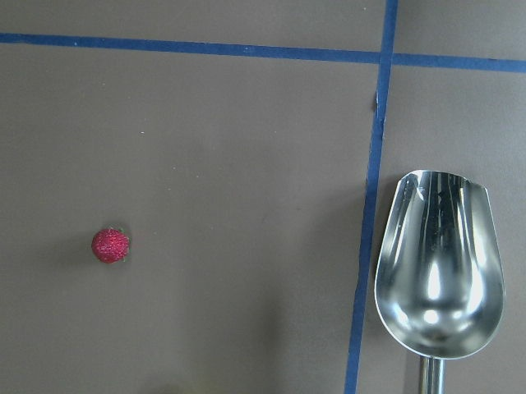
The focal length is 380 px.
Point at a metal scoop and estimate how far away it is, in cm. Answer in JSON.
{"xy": [439, 283], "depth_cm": 30.4}
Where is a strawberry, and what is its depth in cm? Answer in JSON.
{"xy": [110, 244], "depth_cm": 33.6}
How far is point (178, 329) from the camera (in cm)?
35.7
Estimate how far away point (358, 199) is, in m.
0.334
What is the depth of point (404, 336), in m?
0.299
